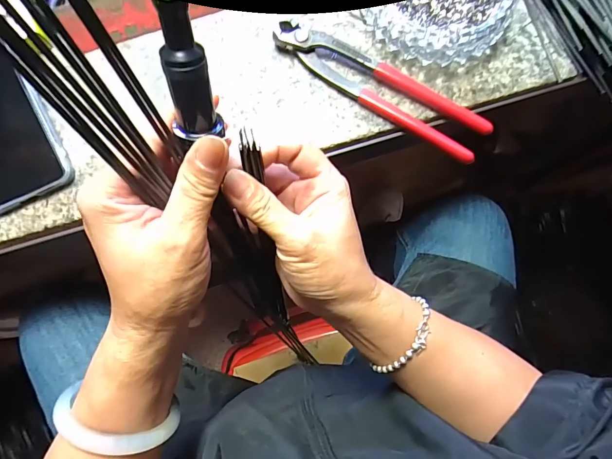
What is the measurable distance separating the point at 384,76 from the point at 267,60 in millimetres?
105

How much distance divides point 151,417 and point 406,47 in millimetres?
334

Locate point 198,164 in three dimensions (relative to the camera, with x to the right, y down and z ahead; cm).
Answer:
(-5.0, -3.0, 17.3)

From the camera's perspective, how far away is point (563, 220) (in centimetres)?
104.7

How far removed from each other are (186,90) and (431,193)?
989 mm

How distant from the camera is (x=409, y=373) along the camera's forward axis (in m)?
0.252

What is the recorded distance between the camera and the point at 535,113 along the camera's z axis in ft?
3.194

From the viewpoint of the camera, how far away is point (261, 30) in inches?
13.07

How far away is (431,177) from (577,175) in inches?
14.66

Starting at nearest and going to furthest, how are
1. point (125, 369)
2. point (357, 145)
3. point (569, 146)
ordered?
point (125, 369)
point (357, 145)
point (569, 146)

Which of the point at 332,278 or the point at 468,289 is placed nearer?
the point at 332,278

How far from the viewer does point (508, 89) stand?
32.3cm

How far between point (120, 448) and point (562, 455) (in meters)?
0.260

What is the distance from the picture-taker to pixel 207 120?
0.571 ft

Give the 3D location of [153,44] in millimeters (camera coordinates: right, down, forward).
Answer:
(-138, -167, 335)

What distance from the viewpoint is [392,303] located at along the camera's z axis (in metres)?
0.237

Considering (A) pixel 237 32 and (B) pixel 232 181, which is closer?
(B) pixel 232 181

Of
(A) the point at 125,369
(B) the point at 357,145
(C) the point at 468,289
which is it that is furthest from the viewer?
(C) the point at 468,289

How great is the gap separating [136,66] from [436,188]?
89.2 cm

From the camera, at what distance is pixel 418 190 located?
3.521 feet

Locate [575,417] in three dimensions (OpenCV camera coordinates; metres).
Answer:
(0.174, 0.122, 0.240)

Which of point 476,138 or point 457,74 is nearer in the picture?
point 457,74

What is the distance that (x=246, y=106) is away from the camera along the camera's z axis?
1.057 ft
